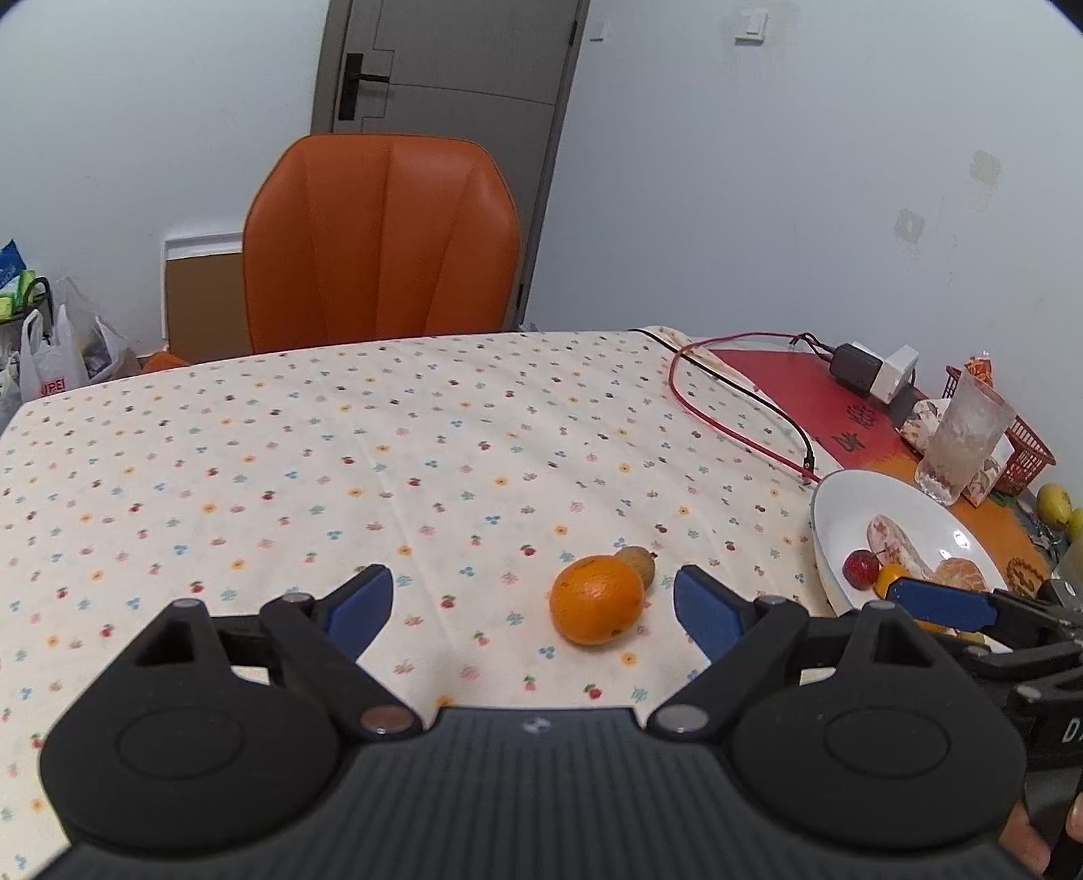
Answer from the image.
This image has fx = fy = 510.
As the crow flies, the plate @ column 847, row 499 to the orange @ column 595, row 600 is 9.2 inches.
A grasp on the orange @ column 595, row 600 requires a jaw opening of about 1.7 inches.
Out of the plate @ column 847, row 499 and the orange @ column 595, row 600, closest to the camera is the orange.
